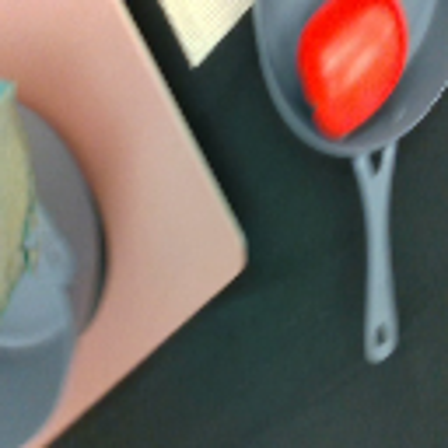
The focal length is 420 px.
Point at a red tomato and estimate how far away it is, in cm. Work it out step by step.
Position in the image: (351, 54)
Opposite edges: (299, 70), (400, 70)
Size in the image = 400 - 299 = 101 px
Physical size ≈ 5.3 cm
Depth = focal length · physical size / size in the image = 420 · 5.3 / 101 = 22.0 cm
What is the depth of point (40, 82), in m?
0.230
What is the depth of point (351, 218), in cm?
27.4
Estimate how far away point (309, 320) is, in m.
0.297
